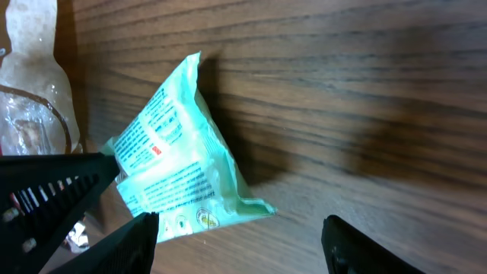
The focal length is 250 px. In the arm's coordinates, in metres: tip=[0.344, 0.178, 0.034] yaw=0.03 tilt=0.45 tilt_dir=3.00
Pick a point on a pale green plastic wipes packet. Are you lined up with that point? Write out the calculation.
Pale green plastic wipes packet: pixel (185, 183)
Where the gripper would land: (257, 203)
Offset right in the image ≈ -0.040 m
Offset up in the image ≈ -0.001 m
Image right, in the arm's axes = (cos(yaw), sin(yaw)) = (cos(0.03), sin(0.03)) = (1.000, 0.030)
Image up, in the arm's axes = (-sin(yaw), cos(yaw)) = (-0.030, 1.000)
Move = offset right · image right + offset up · image up = -0.040 · (1.000, 0.030) + (-0.001) · (-0.030, 1.000) = (-0.040, -0.002) m
New position = tip + move = (0.344, 0.178) + (-0.040, -0.002) = (0.304, 0.176) m
Distance to move = √((-0.040)² + (-0.002)²) = 0.040 m
Lined up (within 0.02 m)? 0.040 ≥ 0.02, so no
